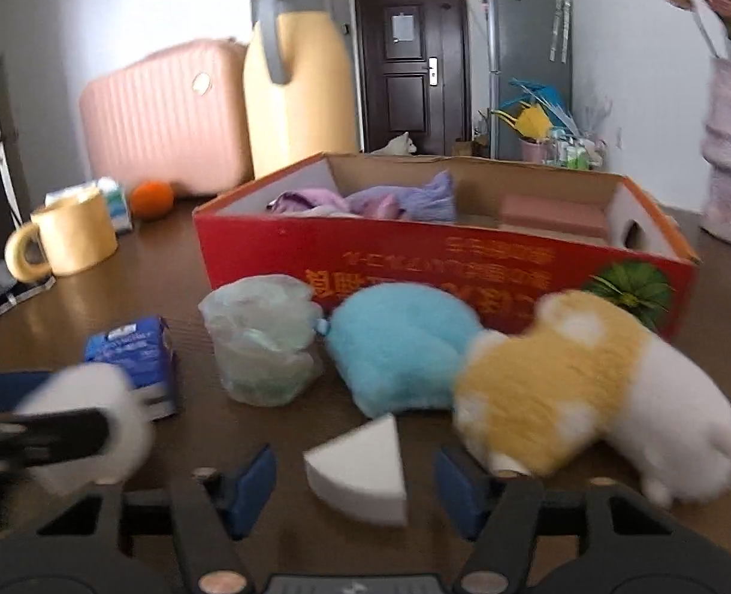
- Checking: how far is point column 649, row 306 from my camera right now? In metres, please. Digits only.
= 0.22
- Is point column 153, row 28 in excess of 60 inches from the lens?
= Yes.
